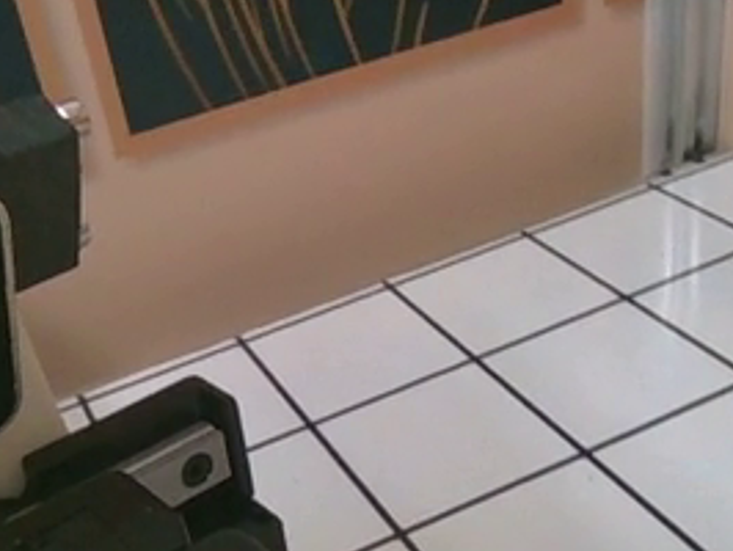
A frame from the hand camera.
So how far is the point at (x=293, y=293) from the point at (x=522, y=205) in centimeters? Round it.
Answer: 19cm
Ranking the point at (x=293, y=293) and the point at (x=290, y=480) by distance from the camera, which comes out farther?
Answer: the point at (x=293, y=293)
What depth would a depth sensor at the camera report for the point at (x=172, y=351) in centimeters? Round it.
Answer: 72cm
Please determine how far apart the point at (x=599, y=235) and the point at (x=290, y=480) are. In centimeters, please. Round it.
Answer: 28cm
